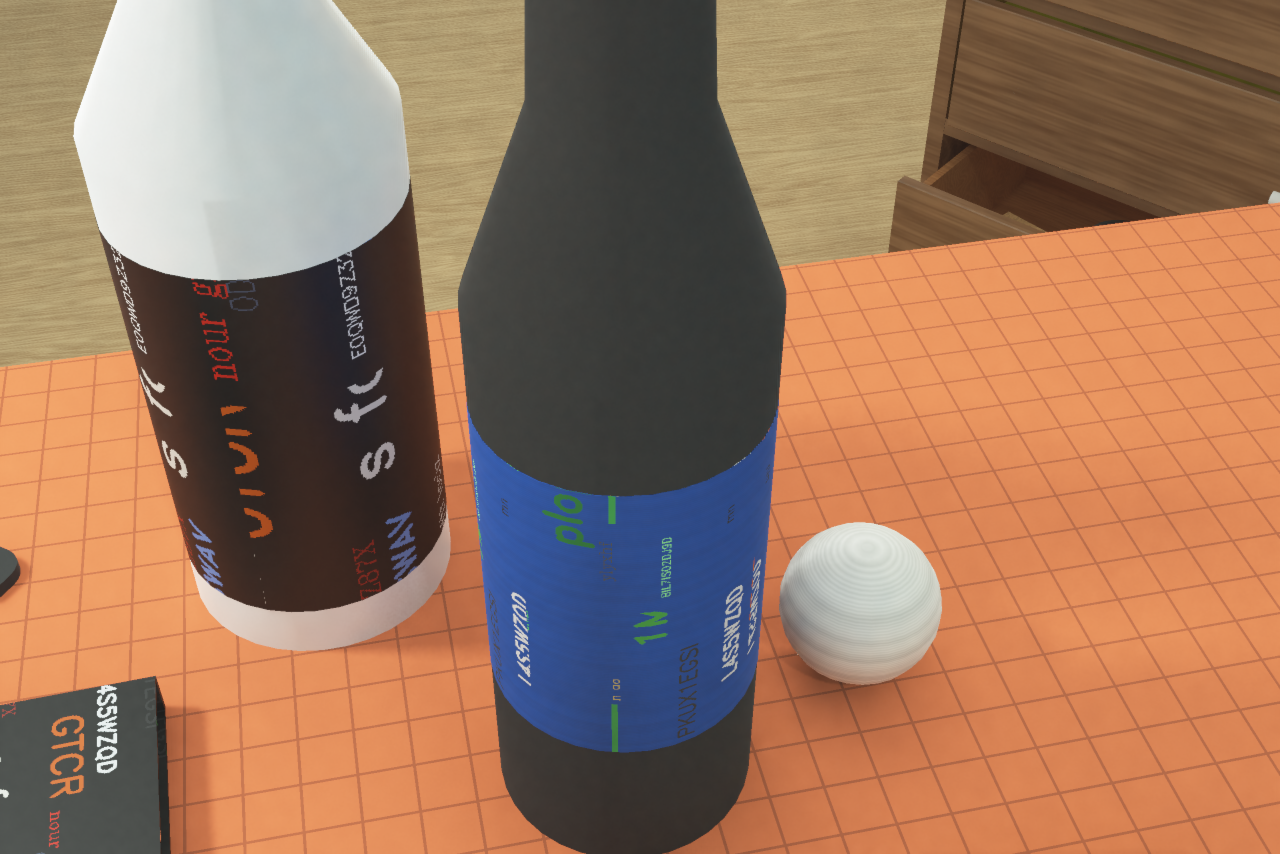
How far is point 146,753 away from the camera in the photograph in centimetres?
36.0

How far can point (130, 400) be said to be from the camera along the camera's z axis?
0.472 m

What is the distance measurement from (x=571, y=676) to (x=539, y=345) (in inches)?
3.23

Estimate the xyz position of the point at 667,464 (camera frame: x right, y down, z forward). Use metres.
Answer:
(0.005, 0.007, 0.274)

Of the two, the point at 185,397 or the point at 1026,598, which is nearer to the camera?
the point at 185,397

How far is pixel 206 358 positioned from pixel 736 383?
5.06 inches

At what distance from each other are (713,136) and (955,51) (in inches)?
48.18

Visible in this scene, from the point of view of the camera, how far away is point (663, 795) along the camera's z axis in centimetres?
34.0

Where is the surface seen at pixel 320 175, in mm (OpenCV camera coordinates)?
(-64, -51, 314)

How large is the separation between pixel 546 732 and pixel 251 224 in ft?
0.400

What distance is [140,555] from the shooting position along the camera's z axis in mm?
424

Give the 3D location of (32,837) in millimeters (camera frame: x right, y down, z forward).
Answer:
(-134, 90, 343)

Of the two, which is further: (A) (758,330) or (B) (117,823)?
(B) (117,823)

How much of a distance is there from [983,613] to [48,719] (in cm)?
23.4

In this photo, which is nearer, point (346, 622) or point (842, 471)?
point (346, 622)

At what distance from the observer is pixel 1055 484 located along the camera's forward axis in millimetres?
446

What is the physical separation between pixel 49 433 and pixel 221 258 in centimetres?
17.3

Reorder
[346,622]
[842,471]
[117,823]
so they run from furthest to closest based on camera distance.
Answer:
1. [842,471]
2. [346,622]
3. [117,823]

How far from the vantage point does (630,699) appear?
316 mm

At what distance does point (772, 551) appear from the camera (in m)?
0.426

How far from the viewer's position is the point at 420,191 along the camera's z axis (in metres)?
1.925

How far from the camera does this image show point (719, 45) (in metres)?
2.206

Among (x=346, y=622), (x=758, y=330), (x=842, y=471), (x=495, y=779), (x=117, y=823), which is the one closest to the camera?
(x=758, y=330)
